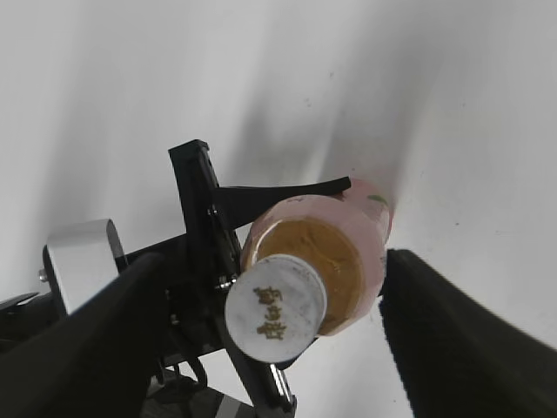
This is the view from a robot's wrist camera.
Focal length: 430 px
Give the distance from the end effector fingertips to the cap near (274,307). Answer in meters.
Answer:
0.012 meters
